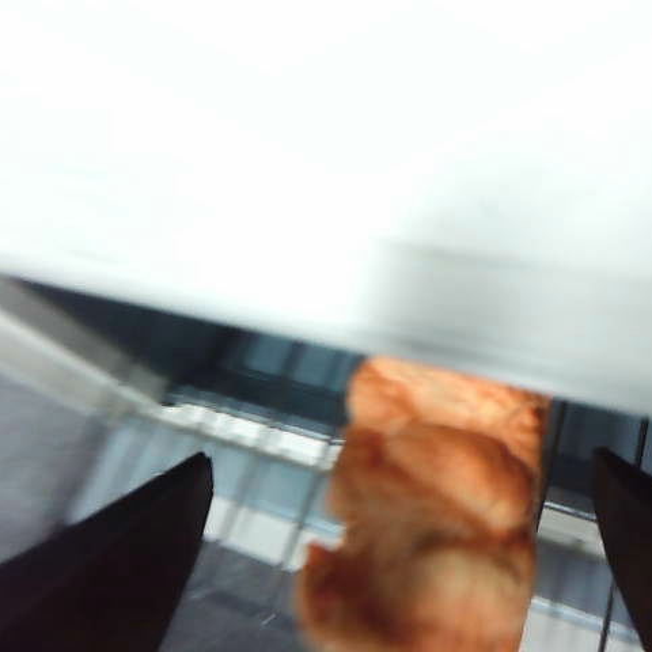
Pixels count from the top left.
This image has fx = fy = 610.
how far to the bread from the fingertips
Use cm. Return JSON. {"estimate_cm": 3.3}
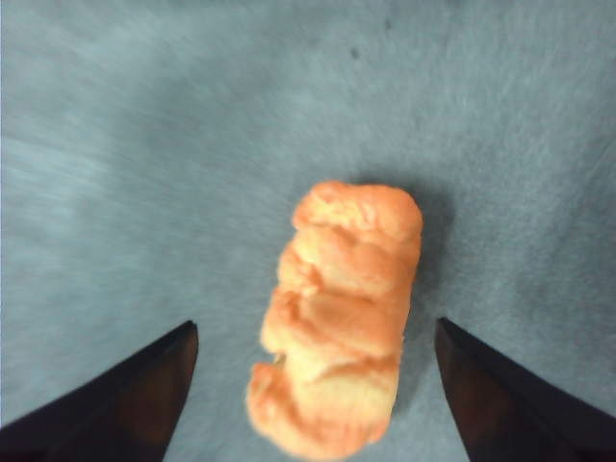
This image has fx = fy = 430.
how far to the bread from the fingertips
Use cm. Return JSON. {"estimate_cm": 3.5}
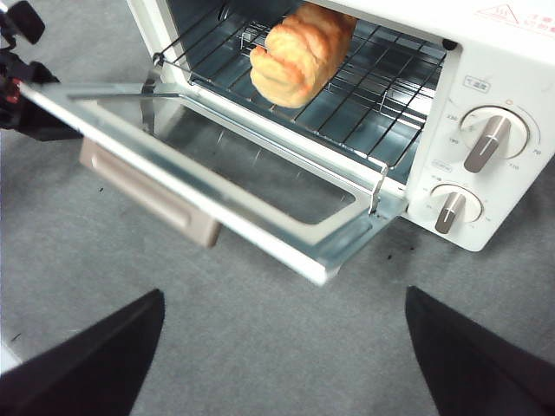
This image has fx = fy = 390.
how far to the bread from the fingertips
Use cm. Return JSON. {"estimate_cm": 24.2}
